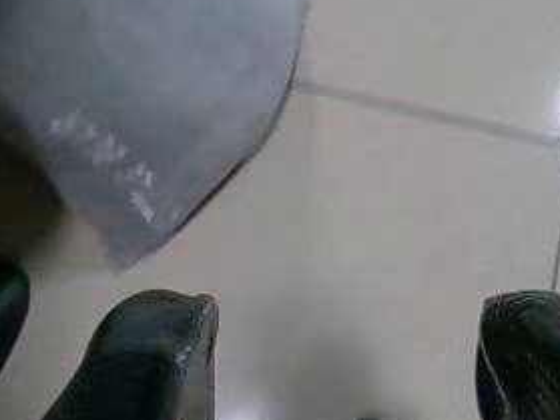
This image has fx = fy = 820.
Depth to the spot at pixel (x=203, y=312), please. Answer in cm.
9.1 cm
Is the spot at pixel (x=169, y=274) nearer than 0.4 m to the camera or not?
no
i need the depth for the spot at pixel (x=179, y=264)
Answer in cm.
63.0 cm
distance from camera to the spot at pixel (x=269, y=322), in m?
0.618 m
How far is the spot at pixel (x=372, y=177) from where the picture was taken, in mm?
644 mm
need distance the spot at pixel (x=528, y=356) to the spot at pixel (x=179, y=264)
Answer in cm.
55.8 cm
